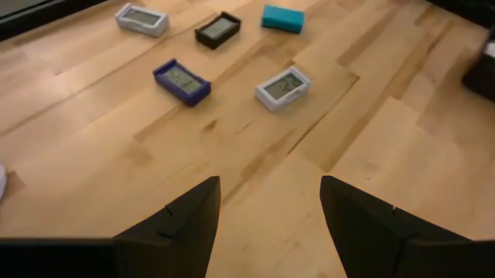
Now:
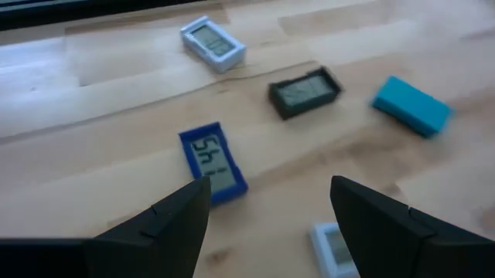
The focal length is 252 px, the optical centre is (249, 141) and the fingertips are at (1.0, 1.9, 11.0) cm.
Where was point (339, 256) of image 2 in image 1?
[276, 96]
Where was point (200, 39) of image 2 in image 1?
[133, 18]
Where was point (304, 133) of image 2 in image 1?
[229, 52]
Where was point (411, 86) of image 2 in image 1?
[278, 7]
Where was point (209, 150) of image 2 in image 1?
[176, 75]
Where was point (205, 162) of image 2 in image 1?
[177, 81]
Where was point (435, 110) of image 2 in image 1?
[295, 14]
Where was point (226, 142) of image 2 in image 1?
[184, 68]
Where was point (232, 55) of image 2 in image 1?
[161, 21]
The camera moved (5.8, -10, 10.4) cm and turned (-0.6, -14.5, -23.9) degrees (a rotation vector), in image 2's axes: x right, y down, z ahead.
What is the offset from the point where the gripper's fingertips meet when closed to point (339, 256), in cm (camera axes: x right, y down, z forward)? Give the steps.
In image 1: (276, 96)
Lens distortion: small
Without the rotation = (276, 96) rotated by (0.6, 14.5, 23.9) degrees = (360, 120)
Shift in y = 120 − 256 = -136 px
Pixels from centre = 120 − 141 = -21 px
Depth = (focal length × move down − pixels from centre × move ahead) ÷ shift = (252 × (-10) − (-21) × 10.4) ÷ (-136) = (-2520 − (-218.4)) ÷ (-136) = -2301.6 ÷ (-136) = 16.9 cm
Right of the camera = (x − centre x) × depth ÷ focal length = (339 − 249) × 16.9 ÷ 252 = 6.0 cm
Down from the camera = (y − centre y) × depth ÷ focal length = (256 − 141) × 16.9 ÷ 252 = 7.7 cm
From the fingertips = (right, down, depth) − fingertips = (6.0, 7.7, 16.9) − (1.0, 1.9, 11.0) = (5.0, 5.8, 5.9) cm
Between the fingers? no
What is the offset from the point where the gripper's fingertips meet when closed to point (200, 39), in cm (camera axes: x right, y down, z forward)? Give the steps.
In image 1: (133, 18)
Lens distortion: small
Without the rotation = (133, 18) rotated by (0.6, 14.5, 23.9) degrees = (257, -1)
Shift in x = 257 − 200 = 57 px
Pixels from centre = 257 − 249 = 8 px
Depth = (focal length × move right − pixels from centre × move ahead) ÷ shift = (252 × 5.8 − 8 × 10.4) ÷ 57 = (1461.6 − 83.2) ÷ 57 = 1378.4 ÷ 57 = 24.2 cm
Right of the camera = (x − centre x) × depth ÷ focal length = (200 − 249) × 24.2 ÷ 252 = -4.7 cm
Down from the camera = (y − centre y) × depth ÷ focal length = (39 − 141) × 24.2 ÷ 252 = -9.8 cm
From the fingertips = (right, down, depth) − fingertips = (-4.7, -9.8, 24.2) − (1.0, 1.9, 11.0) = (-5.7, -11.7, 13.2) cm
Between the fingers? no
